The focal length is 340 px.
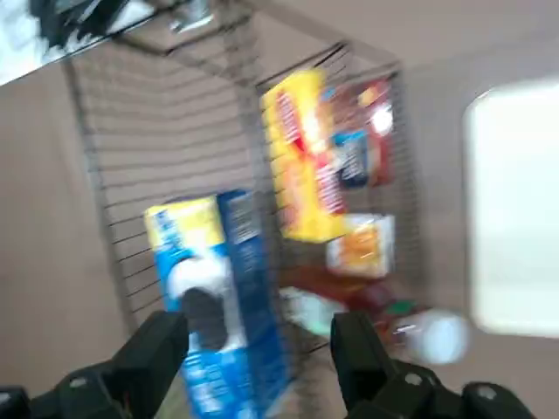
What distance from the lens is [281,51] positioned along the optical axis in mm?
600

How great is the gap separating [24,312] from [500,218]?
1.330 meters

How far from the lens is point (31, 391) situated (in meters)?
1.156

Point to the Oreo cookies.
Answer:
(218, 300)

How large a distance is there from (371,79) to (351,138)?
0.088 m

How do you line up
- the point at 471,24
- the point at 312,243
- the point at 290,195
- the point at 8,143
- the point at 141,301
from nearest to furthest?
the point at 290,195
the point at 471,24
the point at 312,243
the point at 141,301
the point at 8,143

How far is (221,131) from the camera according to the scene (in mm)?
677

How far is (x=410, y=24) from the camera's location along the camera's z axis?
51.4cm

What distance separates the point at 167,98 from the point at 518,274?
2.376ft

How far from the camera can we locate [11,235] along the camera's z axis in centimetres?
102.6

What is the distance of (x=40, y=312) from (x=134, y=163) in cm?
65.0

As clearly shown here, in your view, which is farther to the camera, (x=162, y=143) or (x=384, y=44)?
(x=162, y=143)

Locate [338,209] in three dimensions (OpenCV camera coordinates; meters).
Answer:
(0.065, -0.004, 0.389)

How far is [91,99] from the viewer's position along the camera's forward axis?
79.7cm

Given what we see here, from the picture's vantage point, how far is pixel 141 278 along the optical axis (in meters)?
0.843

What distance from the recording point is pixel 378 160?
517 millimetres

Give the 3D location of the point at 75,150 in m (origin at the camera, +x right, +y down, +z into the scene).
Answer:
(-0.524, -0.159, 0.850)

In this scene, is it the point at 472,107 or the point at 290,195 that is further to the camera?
the point at 472,107
